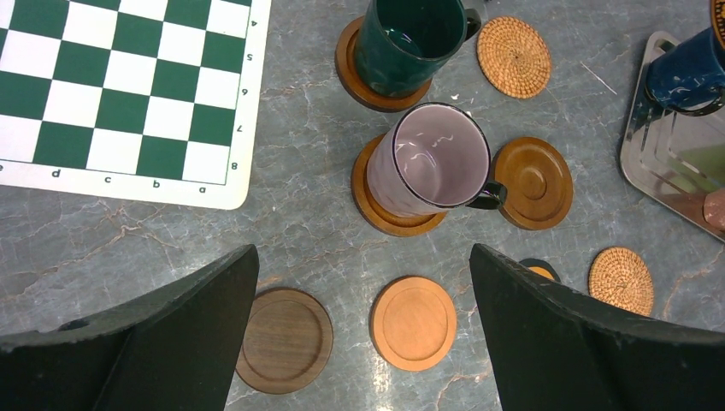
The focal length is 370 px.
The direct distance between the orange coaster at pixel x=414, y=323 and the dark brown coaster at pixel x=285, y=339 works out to 0.124 meters.
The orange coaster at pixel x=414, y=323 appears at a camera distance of 0.363 meters.
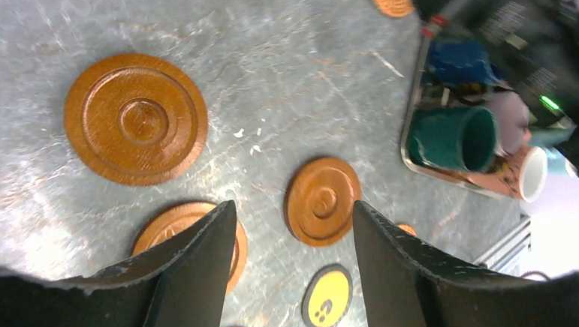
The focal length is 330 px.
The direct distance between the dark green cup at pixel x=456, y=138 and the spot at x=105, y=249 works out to 0.393 meters.
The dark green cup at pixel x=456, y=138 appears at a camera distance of 0.393 meters.
